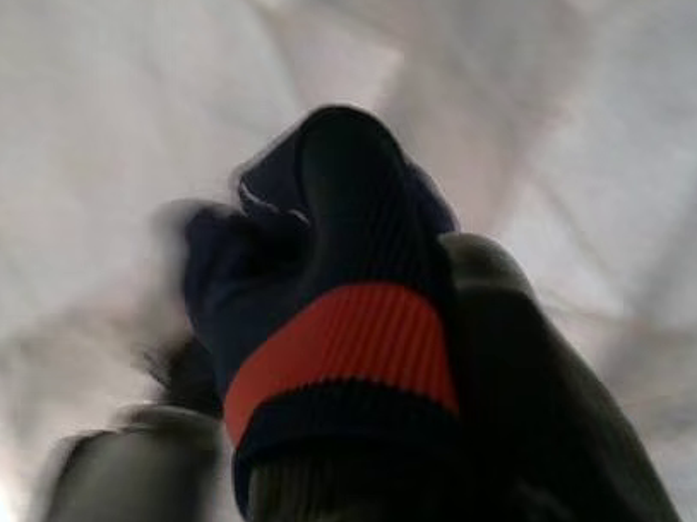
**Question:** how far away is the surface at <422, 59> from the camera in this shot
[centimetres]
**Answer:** 66.1 centimetres

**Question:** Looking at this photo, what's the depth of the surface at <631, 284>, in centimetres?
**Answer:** 71.5 centimetres

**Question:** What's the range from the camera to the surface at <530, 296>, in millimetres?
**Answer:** 77 millimetres

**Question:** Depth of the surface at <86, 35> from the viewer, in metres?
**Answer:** 0.614 metres

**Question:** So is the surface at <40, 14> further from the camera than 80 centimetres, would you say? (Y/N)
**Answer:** N

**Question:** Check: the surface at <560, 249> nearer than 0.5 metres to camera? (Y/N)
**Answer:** N

